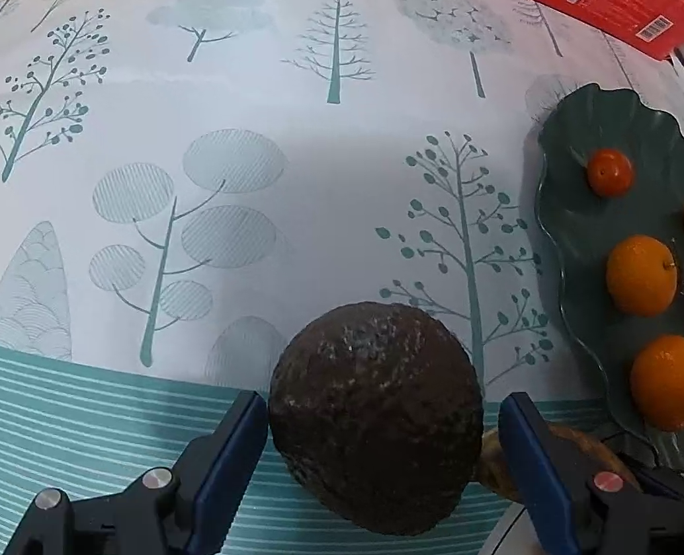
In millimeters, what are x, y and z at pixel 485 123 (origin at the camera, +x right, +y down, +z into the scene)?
(75, -83, 198)

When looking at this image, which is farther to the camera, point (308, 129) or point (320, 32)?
point (320, 32)

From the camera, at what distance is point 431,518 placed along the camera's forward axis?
102 mm

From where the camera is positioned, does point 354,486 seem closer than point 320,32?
Yes

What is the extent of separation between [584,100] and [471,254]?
126 mm

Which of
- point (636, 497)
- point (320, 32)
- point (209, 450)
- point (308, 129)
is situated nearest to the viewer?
point (636, 497)

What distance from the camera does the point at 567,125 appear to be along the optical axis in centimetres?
18.2

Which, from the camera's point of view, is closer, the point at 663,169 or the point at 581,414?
the point at 581,414

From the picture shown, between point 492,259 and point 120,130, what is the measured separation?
0.181 metres

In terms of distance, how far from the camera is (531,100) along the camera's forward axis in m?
0.214

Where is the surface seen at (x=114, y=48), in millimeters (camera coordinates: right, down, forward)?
(-130, -129, 176)

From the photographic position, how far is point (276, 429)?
0.104 meters

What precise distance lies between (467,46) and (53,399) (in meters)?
0.286

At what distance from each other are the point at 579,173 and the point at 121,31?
27.2 cm

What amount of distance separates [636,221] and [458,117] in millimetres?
121

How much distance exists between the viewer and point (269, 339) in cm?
14.5

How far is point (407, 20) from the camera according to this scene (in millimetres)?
218

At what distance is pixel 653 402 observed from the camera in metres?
0.132

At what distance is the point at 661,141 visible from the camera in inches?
8.27

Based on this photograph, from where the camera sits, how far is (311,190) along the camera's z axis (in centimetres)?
16.7

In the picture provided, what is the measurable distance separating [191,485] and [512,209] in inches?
6.92

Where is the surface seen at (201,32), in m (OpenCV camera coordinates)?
(-0.081, -0.137, 0.188)

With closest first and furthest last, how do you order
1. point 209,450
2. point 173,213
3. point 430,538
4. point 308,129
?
point 209,450 < point 430,538 < point 173,213 < point 308,129
